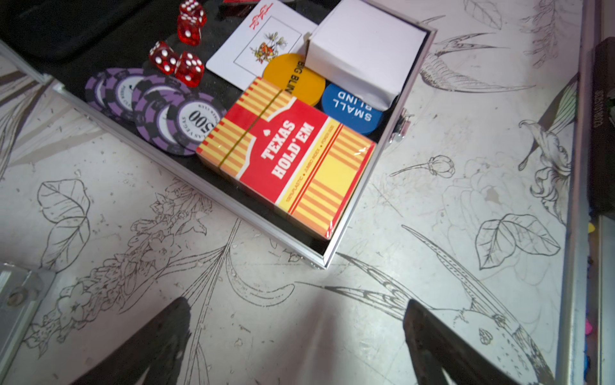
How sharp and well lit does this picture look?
Slightly soft, with uneven indoor light
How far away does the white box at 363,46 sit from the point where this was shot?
I'd say 15.5cm.
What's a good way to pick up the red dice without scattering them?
Grip them one at a time by two opposite faces, using light pressure.
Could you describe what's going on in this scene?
An open metal-edged case holding poker gear sits on a pale surface decorated with line drawings of plants. Inside are purple and white chips, red dice, playing cards, round blind markers and a couple of small boxes. Two dark gripper fingers reach in from the bottom of the view.
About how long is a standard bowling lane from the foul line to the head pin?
It is 60 feet, or about 18.3 metres.
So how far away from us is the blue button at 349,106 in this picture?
Estimated at 15.8cm.
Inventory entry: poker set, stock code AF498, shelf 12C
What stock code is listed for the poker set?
The stock code listed is AF498.
